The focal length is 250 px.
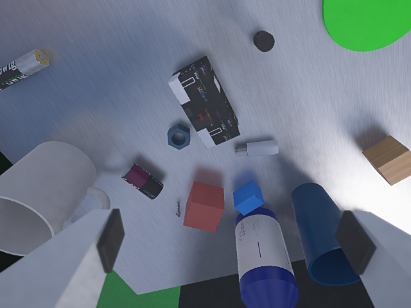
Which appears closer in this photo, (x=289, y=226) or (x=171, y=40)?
(x=171, y=40)

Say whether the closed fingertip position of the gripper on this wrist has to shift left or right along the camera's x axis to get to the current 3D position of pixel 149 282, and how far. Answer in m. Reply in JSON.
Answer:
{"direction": "left", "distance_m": 0.116}

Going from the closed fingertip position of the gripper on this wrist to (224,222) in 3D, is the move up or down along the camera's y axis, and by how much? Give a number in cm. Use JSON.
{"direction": "down", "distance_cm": 8.1}

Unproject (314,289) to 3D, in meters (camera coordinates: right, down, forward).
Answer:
(0.242, 0.302, 0.554)

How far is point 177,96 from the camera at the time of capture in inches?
9.57

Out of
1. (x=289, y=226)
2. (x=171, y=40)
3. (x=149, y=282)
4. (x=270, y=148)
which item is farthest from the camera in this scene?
(x=149, y=282)

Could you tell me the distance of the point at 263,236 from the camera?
320mm

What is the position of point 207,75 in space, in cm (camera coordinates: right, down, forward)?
(0.1, -7.3, 23.1)

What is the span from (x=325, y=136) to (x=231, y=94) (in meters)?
0.128

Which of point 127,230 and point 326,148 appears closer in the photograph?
point 326,148

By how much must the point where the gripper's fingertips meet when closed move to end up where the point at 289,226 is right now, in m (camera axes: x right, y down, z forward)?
(0.120, 0.086, 0.290)

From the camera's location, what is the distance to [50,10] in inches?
9.63

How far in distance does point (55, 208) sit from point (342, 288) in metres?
0.576

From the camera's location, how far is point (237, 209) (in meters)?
0.327

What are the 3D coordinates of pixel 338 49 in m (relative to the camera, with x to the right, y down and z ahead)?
(0.134, -0.106, 0.253)

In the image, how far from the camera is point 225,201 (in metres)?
0.363

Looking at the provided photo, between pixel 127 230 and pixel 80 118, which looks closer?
pixel 80 118

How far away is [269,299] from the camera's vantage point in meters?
0.262

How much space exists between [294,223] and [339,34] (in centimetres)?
26.1

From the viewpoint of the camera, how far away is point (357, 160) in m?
0.319

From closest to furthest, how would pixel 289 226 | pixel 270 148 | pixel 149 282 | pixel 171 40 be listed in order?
pixel 171 40 → pixel 270 148 → pixel 289 226 → pixel 149 282

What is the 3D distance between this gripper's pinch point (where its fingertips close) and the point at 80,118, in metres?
0.272

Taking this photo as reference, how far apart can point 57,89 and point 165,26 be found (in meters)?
0.145

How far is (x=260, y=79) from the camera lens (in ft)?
0.890

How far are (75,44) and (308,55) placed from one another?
0.241 metres

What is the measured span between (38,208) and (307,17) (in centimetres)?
31.8

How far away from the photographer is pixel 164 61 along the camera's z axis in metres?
0.265
